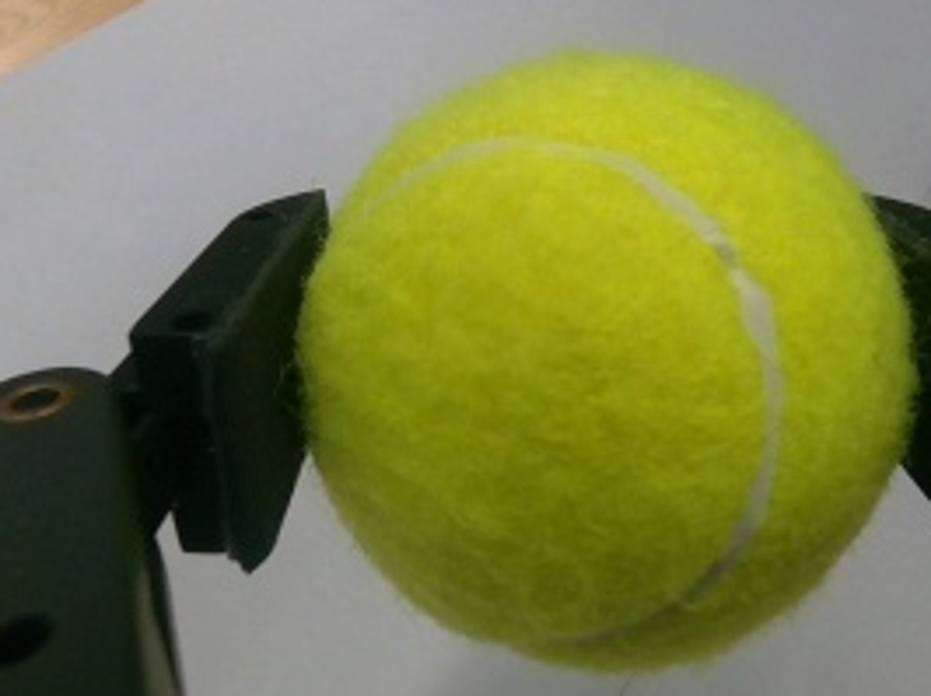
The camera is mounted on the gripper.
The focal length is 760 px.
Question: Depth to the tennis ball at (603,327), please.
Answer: 3 inches

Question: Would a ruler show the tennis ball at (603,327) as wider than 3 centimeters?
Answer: yes

